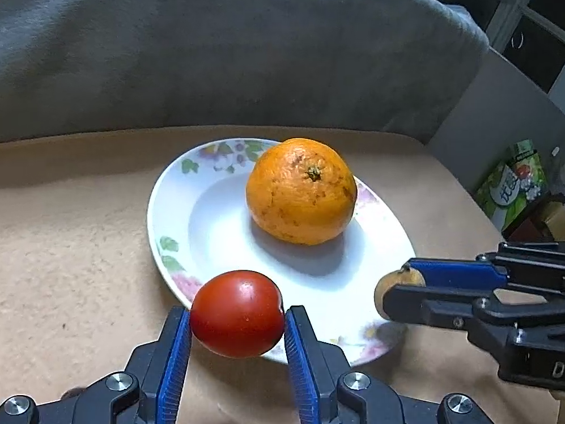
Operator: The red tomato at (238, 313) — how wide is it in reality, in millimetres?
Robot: 31 millimetres
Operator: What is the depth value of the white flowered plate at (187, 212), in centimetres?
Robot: 21.0 centimetres
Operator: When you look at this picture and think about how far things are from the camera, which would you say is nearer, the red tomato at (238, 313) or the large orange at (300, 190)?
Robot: The red tomato
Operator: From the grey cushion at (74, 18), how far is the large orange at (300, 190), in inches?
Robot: 6.6 inches
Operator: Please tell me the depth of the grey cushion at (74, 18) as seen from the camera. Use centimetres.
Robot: 15.9 centimetres
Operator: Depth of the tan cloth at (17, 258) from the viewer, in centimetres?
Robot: 17.2 centimetres
